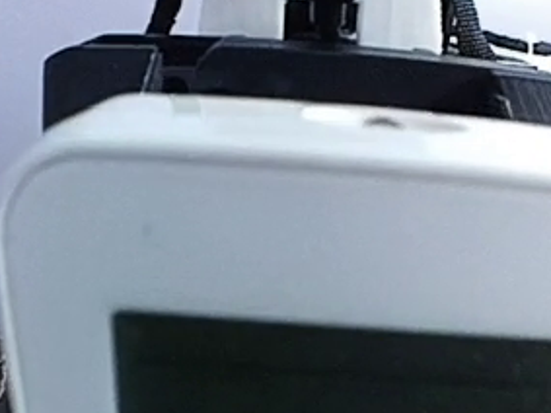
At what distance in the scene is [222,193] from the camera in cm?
4.2

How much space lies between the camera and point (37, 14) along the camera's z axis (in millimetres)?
719

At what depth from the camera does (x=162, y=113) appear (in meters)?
0.047

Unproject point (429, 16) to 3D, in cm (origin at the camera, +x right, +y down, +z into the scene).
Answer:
(3.3, -4.1, 13.9)

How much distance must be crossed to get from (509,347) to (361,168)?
1.7 cm

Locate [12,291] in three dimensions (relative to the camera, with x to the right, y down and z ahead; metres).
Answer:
(-0.019, 0.006, 0.045)

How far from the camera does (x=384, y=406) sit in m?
0.047

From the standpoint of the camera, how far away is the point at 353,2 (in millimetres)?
133

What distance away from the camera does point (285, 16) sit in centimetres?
13.7

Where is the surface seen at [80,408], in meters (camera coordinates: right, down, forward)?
(-0.015, 0.015, 0.048)

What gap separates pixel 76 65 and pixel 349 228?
76 mm

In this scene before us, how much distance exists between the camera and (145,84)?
0.106m

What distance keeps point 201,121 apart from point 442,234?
0.058 ft

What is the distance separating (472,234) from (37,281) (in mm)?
30

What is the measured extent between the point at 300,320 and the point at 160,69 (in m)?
0.082

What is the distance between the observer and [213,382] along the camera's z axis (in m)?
0.047

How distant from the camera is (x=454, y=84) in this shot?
0.385ft
